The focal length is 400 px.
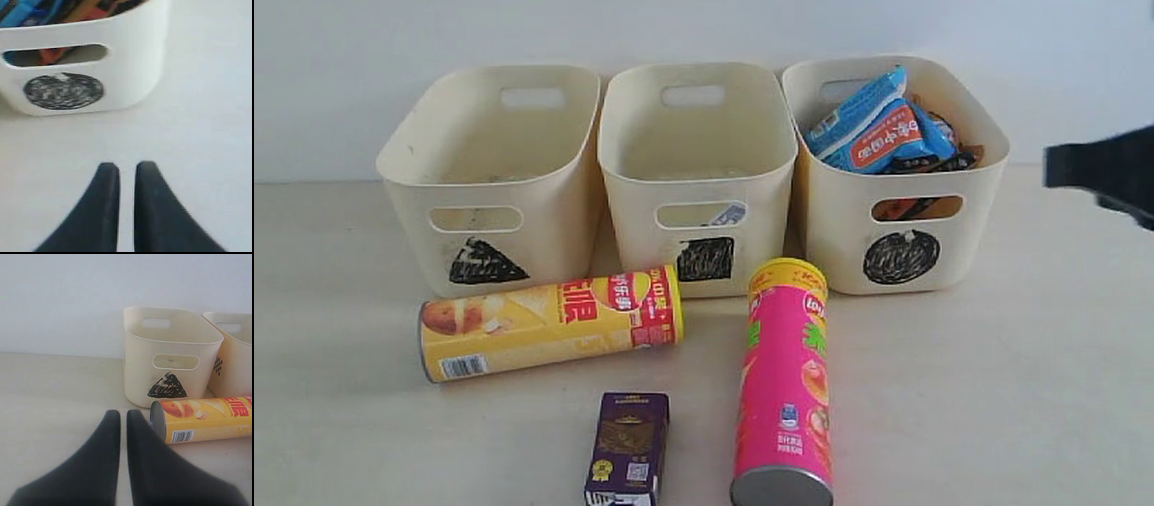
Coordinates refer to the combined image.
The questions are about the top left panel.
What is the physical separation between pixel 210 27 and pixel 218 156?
0.485ft

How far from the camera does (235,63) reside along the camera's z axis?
39.6 centimetres

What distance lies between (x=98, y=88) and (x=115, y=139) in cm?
5.8

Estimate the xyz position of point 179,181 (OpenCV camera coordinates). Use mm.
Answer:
(46, 47, 345)

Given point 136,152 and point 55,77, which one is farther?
point 136,152

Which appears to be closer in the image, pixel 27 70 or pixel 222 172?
pixel 27 70

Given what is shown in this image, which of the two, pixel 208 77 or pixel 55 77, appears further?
pixel 208 77

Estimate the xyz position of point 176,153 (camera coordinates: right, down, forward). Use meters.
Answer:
(0.044, 0.024, 0.358)

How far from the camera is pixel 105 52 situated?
0.32 m

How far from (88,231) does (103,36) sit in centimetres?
20.1

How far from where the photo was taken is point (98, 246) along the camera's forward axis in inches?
3.00

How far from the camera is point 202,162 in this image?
35.1cm

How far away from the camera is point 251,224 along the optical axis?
0.32 m

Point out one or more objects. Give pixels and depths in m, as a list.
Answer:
- circle bin [132,60]: 0.308 m

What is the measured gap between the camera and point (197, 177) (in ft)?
1.13

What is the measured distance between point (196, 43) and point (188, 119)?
0.09 metres

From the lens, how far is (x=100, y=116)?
0.38 metres

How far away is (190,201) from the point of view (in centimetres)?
33.6
